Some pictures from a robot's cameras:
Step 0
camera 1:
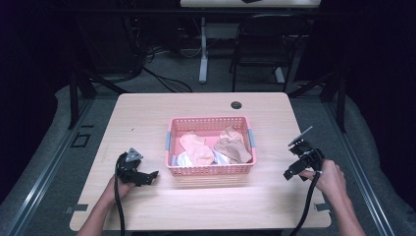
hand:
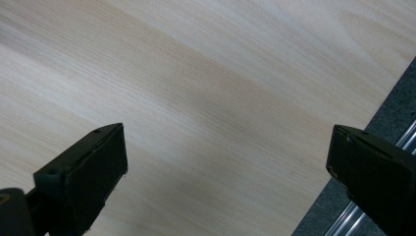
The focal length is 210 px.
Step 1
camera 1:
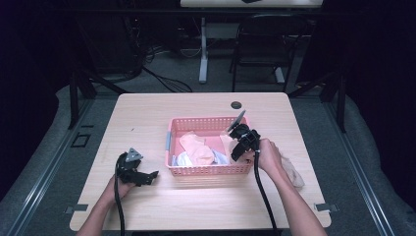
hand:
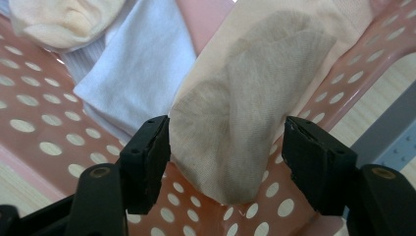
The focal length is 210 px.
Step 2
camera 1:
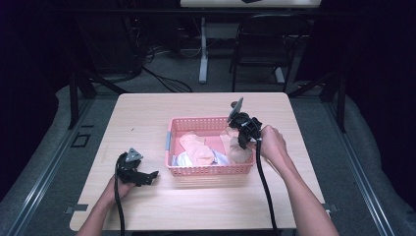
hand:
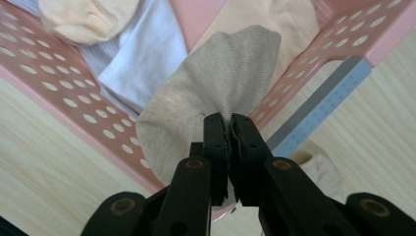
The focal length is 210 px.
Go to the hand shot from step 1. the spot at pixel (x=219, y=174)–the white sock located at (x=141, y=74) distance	7.5 centimetres
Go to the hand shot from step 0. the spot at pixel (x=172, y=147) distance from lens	15.8 centimetres
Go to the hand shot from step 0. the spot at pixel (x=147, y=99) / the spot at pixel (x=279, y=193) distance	12.1 centimetres
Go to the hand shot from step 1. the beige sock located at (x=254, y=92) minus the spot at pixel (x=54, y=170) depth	2.6 centimetres
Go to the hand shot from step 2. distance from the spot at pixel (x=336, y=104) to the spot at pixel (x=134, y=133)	13.9 centimetres
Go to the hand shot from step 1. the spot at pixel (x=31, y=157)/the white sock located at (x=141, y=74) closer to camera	the spot at pixel (x=31, y=157)
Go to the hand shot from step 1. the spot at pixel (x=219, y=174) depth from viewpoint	12.0 centimetres
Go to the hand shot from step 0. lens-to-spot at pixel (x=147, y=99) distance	15.2 centimetres
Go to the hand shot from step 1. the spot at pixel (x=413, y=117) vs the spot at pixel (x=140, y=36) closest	the spot at pixel (x=413, y=117)
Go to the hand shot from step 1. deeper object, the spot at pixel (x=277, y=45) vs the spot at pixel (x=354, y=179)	the spot at pixel (x=277, y=45)
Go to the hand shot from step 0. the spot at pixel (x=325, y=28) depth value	14.0 centimetres
